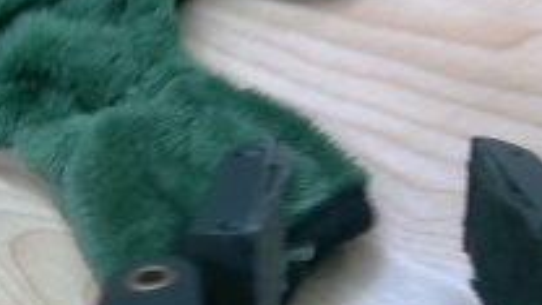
Estimate how far from the lens the point at (363,1) is. I need it in cm. The camera is 18.9 cm from the point at (363,1).
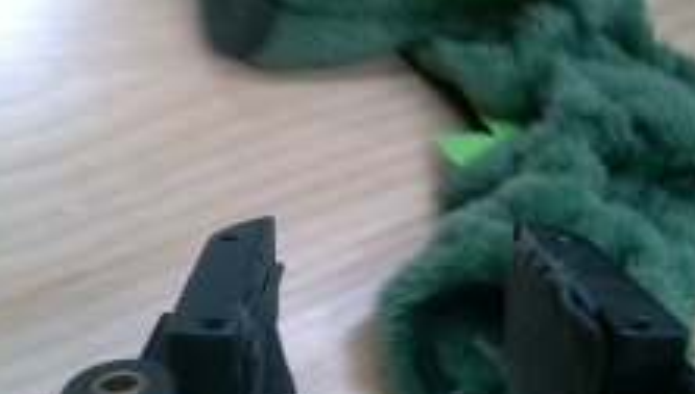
Estimate how far from the lens the point at (252,95) is. I need it in cm. The camera is 18.2 cm from the point at (252,95).
